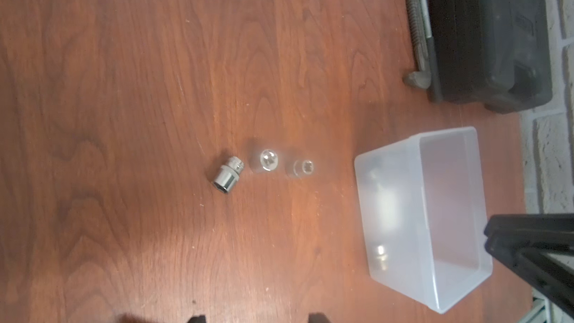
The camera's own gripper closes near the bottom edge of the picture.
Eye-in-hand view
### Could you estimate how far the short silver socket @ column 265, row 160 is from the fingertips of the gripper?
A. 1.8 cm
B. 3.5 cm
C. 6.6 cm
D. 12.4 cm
D. 12.4 cm

